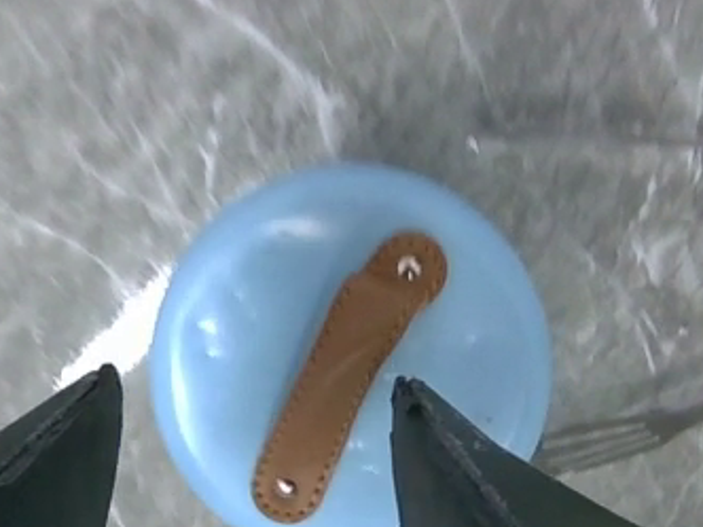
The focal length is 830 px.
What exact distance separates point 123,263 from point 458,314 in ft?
0.672

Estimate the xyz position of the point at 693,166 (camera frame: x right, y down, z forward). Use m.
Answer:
(0.149, -0.042, 0.375)

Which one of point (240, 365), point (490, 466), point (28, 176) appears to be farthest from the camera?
point (28, 176)

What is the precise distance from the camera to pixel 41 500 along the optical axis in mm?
99

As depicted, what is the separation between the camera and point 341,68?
1.200 feet

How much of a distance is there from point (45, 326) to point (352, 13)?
0.197m

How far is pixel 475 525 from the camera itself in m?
0.086

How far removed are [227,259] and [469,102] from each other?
0.633ft

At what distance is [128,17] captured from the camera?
0.360 m

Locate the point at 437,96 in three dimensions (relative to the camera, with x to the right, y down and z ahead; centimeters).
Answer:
(3.7, -7.3, 36.8)

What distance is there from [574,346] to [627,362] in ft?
0.083

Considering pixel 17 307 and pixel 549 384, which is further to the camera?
pixel 17 307

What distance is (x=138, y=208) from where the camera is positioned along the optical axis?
0.368 meters

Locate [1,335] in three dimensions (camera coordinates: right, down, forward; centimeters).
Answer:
(-16.2, 3.3, 37.0)

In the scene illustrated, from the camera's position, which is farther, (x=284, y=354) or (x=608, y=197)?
(x=608, y=197)

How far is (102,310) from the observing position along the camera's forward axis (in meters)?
0.371

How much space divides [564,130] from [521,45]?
0.135 feet

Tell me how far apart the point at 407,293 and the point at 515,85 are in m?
0.192

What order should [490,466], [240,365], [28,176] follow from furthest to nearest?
[28,176] > [240,365] > [490,466]

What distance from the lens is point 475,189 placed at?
372 mm

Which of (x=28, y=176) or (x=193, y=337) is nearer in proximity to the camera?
(x=193, y=337)

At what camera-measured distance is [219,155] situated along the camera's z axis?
367mm

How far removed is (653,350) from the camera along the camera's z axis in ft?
1.253
